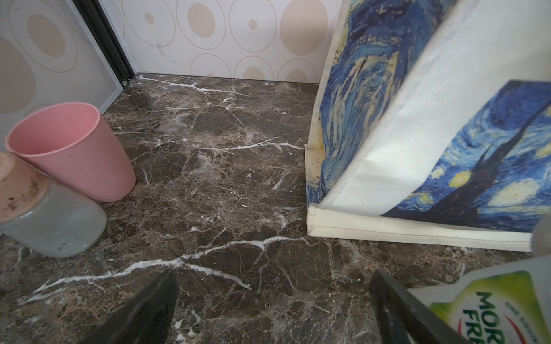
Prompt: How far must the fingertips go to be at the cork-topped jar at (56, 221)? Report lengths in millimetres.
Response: 238 millimetres

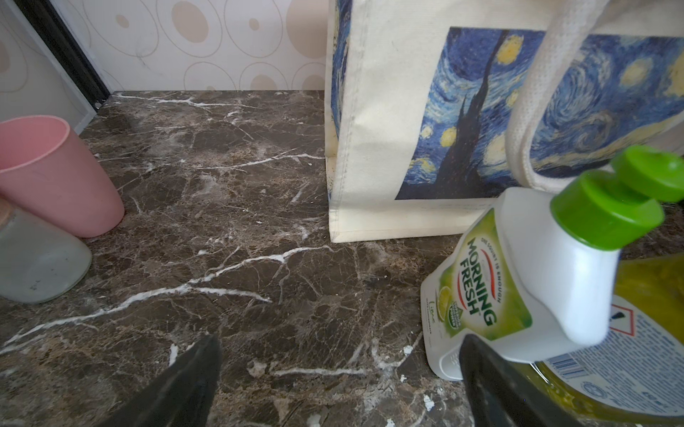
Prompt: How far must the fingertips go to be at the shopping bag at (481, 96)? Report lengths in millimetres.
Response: 185 millimetres

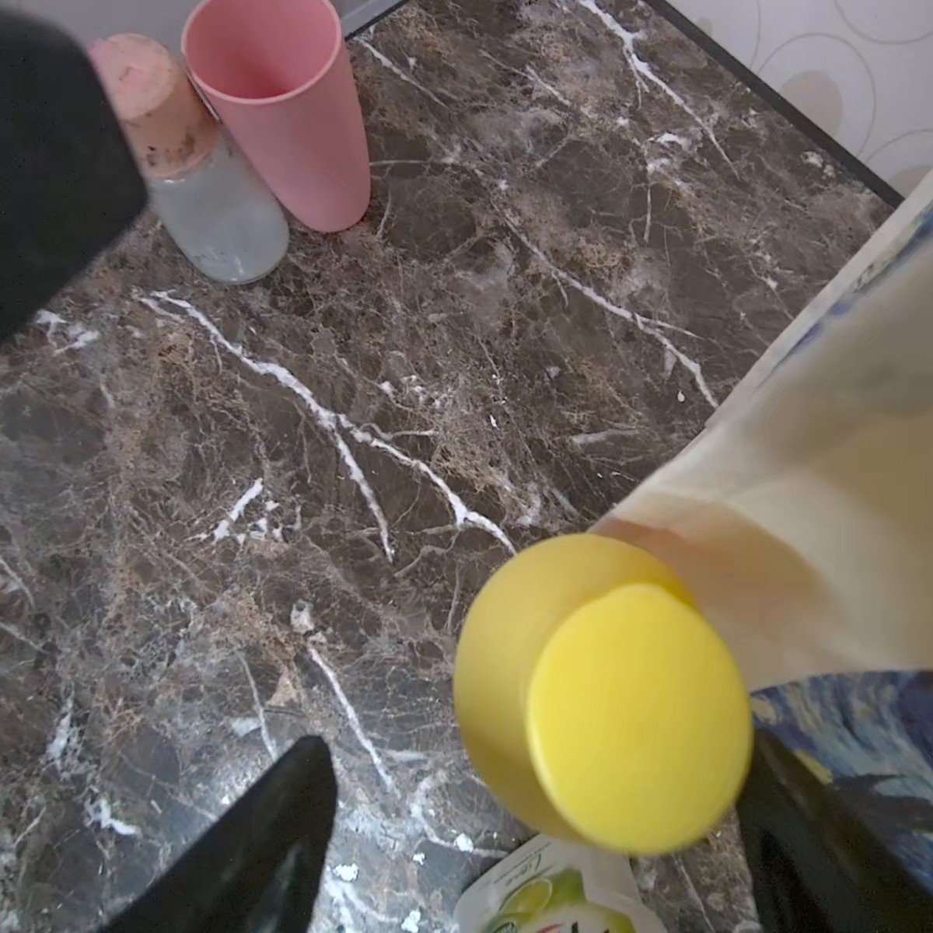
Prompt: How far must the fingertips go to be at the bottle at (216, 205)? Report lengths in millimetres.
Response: 320 millimetres

